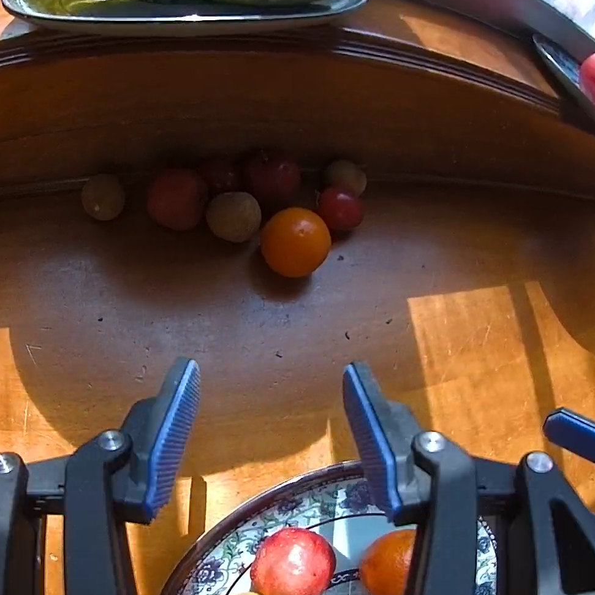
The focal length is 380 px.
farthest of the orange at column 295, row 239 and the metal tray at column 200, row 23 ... The orange.
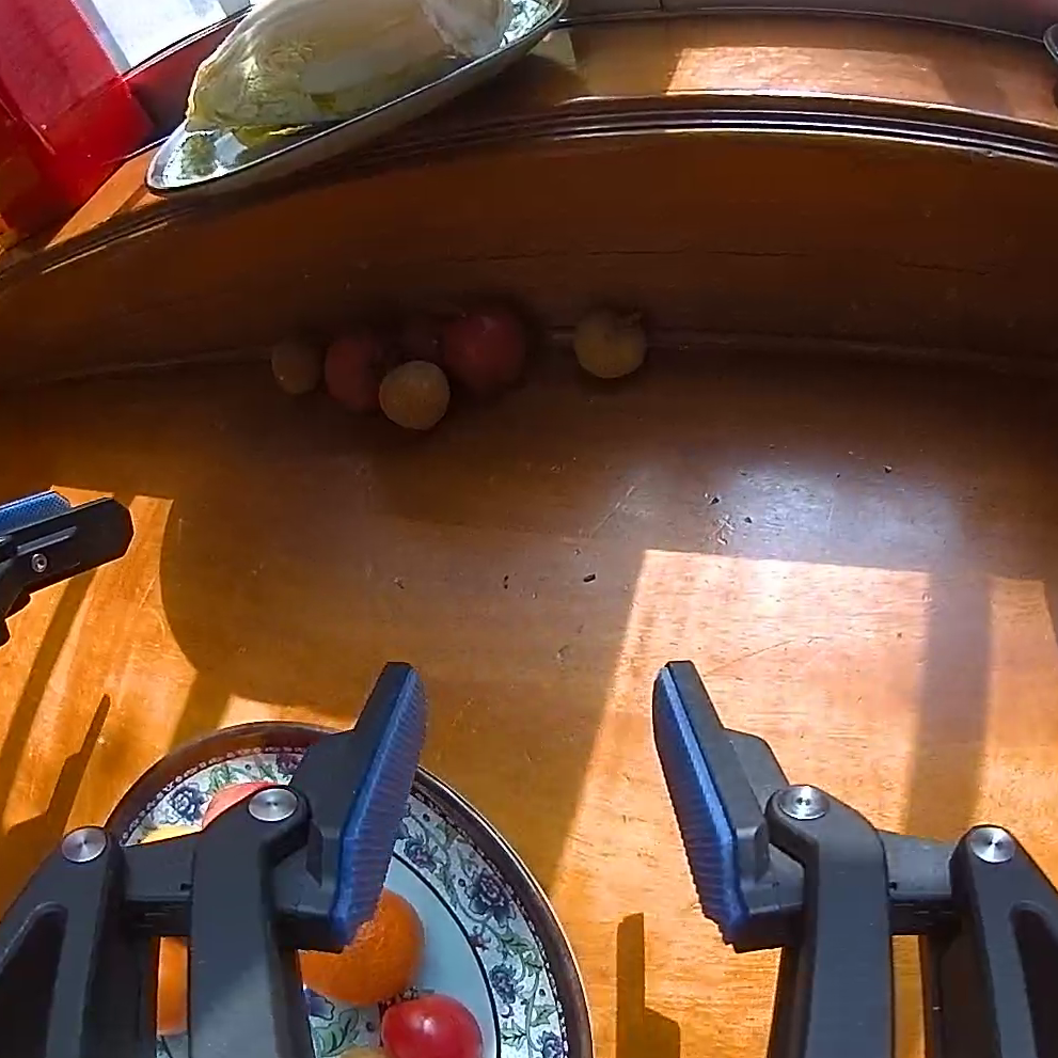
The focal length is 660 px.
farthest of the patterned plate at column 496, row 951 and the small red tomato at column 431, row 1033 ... The patterned plate.
